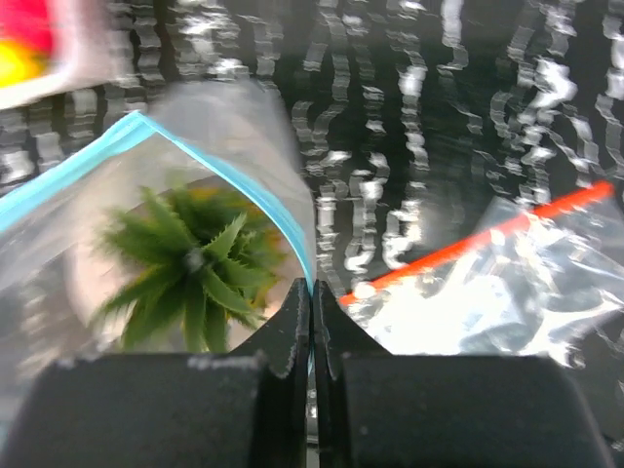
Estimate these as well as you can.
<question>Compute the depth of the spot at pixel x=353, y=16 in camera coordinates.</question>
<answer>36.8 cm</answer>
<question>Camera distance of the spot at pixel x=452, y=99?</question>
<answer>36.0 cm</answer>
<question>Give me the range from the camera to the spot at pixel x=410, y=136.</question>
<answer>37.2 cm</answer>
